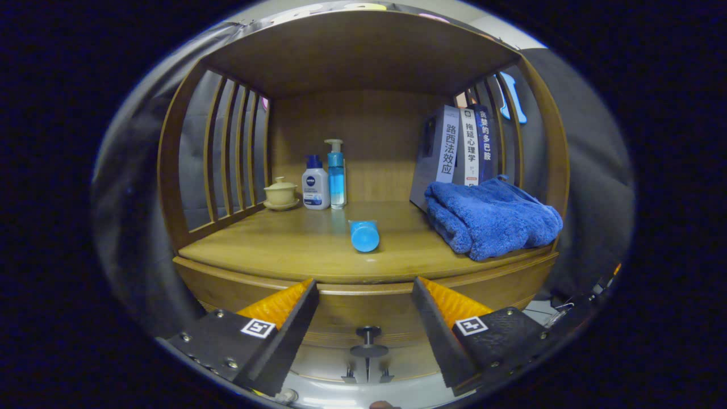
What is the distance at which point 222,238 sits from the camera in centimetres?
22.7

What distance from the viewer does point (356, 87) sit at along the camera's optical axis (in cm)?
40.2

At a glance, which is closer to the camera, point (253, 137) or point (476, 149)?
point (476, 149)

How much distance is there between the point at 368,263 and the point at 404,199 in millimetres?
368

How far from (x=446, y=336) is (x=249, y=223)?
1.201 ft

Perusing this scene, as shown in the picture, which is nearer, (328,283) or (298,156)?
(328,283)

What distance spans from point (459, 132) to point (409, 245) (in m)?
0.276

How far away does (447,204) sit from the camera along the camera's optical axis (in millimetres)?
227

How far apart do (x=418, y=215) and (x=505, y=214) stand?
0.668ft

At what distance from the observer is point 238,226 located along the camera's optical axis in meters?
0.286

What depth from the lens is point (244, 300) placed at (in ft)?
0.480

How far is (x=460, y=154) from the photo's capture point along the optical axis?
1.040 feet

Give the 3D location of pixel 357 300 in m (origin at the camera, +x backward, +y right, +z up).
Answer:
(-0.143, -0.010, -0.087)

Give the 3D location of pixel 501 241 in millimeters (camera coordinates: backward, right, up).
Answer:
(-155, 138, -34)

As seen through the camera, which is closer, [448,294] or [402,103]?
[448,294]

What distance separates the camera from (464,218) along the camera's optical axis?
0.182 metres

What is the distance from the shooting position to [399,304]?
14.6 cm

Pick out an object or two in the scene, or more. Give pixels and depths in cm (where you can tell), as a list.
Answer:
- folded blue towel [491,218]: 16.4 cm
- taller clear blue pump bottle [337,173]
- small cream lidded cup [280,193]: 39.8 cm
- blue tube [364,235]: 20.3 cm
